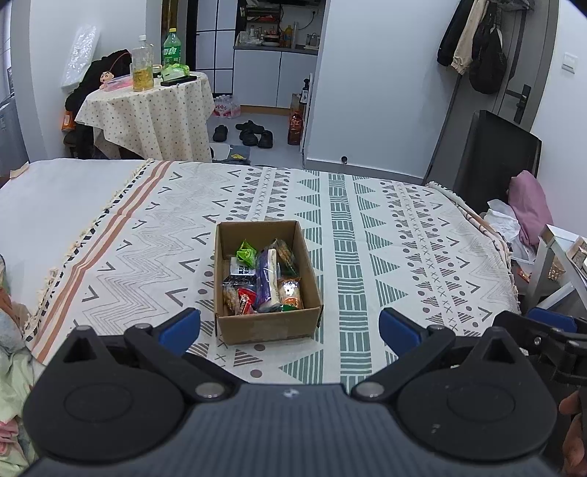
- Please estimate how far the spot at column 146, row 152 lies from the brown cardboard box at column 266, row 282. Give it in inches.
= 31
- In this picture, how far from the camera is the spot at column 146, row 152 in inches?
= 35
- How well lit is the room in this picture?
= The room is brightly and fairly evenly lit, with pale walls and few harsh shadows.
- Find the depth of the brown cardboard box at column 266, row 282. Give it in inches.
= 17
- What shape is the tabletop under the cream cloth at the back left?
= It looks round, with the cloth draping down over its edge.
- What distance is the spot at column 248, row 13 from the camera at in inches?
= 86
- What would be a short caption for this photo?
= Open box of packets on a patterned rug
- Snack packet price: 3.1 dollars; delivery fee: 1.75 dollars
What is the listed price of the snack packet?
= 3.1 dollars
